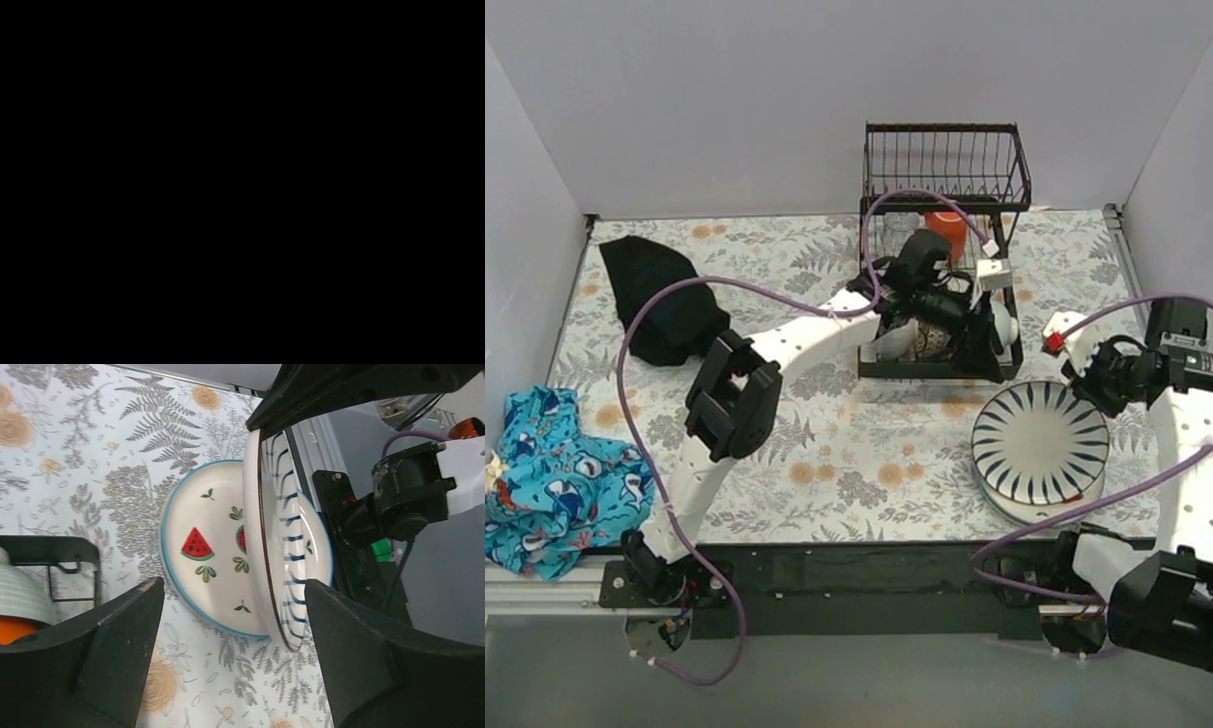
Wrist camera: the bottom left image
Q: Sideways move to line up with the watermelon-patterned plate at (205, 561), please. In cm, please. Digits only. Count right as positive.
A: -3.1
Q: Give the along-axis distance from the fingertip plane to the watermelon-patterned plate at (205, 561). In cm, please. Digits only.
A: 10.7
